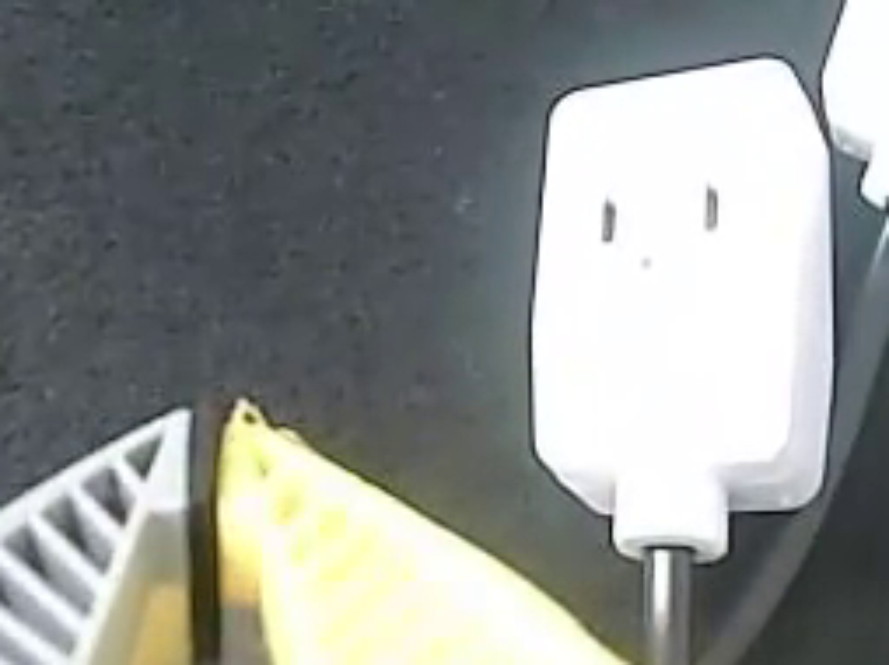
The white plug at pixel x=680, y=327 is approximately 32 millimetres in width.
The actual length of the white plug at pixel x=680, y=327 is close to 55 millimetres.
